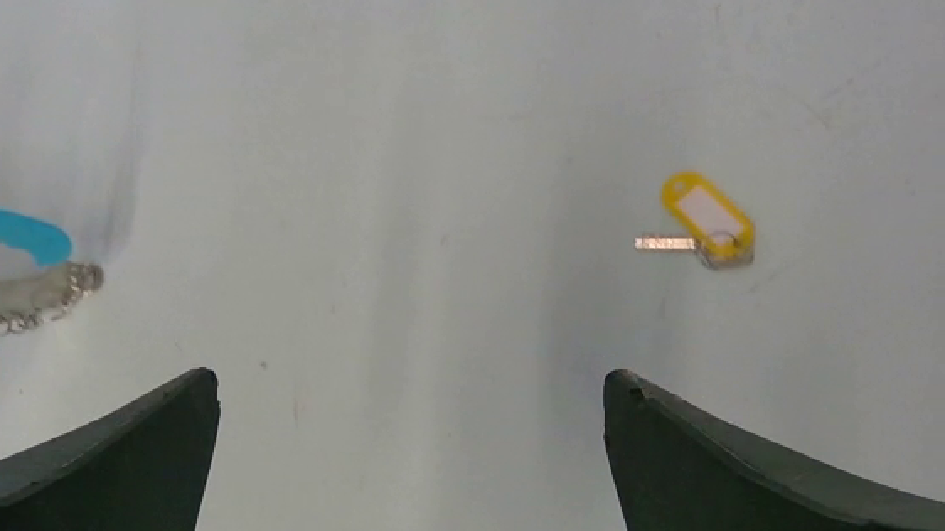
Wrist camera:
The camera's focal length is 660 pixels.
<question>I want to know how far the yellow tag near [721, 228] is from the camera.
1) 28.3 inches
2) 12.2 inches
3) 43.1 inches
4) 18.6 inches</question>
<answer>2</answer>
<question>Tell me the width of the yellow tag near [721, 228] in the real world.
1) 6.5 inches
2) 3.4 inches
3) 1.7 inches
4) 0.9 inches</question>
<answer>4</answer>
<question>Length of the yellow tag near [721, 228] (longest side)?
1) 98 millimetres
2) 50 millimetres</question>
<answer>2</answer>
